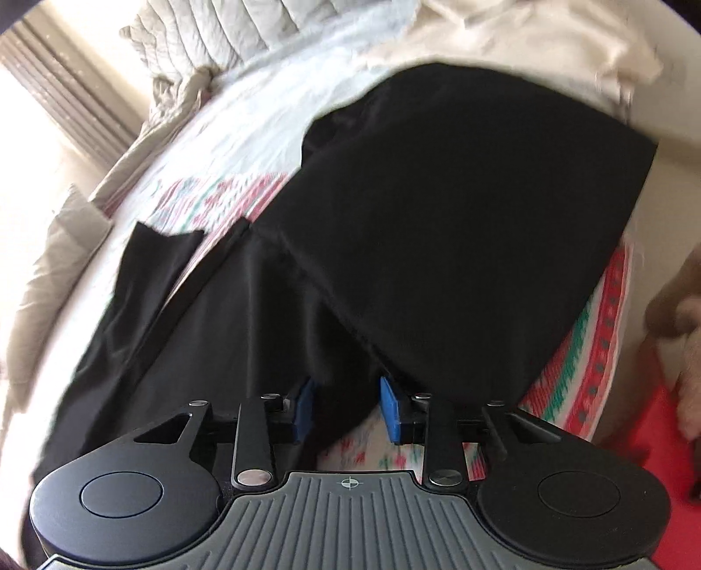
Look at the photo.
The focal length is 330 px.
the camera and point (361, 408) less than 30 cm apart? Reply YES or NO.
YES.
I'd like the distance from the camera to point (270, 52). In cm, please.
I'd estimate 66.5 cm.
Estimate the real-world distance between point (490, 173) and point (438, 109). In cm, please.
That's roughly 6.8 cm.
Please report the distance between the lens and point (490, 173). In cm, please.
15.0 cm from the camera.
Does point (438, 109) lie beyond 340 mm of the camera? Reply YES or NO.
NO.
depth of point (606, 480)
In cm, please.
It's roughly 4.4 cm from the lens.
